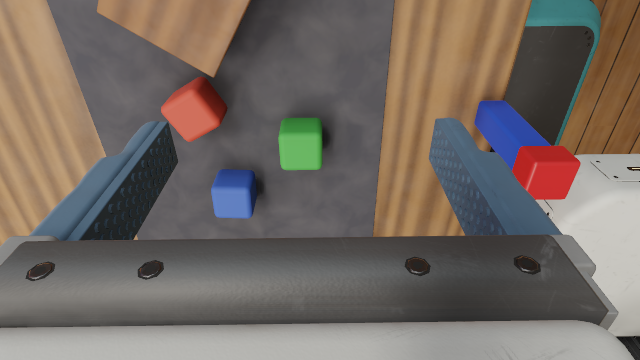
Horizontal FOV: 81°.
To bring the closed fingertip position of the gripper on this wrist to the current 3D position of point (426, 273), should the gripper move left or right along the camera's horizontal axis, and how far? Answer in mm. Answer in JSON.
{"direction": "right", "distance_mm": 27}

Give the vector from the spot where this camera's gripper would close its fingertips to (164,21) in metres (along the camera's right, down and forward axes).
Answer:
(-0.151, -0.144, 0.223)

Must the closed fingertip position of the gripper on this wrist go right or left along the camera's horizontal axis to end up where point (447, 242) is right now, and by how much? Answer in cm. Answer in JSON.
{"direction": "right", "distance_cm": 3.3}

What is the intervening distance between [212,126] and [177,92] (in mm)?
62

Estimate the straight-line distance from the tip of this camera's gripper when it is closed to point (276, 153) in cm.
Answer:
37.6

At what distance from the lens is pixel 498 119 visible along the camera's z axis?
0.446 m

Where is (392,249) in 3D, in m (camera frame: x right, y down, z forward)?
(0.014, 0.014, 0.075)

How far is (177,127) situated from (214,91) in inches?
2.56

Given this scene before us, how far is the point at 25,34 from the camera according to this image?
44.8cm

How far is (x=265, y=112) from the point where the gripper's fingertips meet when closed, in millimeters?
350

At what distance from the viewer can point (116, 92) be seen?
48.4 cm

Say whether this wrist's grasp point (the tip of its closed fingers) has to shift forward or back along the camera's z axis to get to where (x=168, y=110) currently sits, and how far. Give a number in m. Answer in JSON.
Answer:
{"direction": "forward", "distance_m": 0.281}

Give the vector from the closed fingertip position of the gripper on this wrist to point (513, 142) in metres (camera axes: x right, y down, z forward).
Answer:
(0.215, -0.023, 0.243)

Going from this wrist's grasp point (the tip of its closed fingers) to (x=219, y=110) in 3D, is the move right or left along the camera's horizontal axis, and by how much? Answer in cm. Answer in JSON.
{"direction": "left", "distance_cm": 11.6}

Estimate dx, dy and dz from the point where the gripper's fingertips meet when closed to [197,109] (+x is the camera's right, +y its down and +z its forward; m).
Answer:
(-0.136, -0.066, 0.280)

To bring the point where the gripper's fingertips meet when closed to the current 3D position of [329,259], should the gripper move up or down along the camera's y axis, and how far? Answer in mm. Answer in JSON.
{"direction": "down", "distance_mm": 32}

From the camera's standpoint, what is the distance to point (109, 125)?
51.0cm

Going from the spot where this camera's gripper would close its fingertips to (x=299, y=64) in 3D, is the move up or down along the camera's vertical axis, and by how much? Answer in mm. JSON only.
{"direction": "up", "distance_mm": 124}

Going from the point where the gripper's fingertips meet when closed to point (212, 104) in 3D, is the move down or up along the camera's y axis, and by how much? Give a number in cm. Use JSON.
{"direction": "up", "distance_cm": 7.4}

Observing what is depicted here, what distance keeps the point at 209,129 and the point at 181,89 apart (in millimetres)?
62
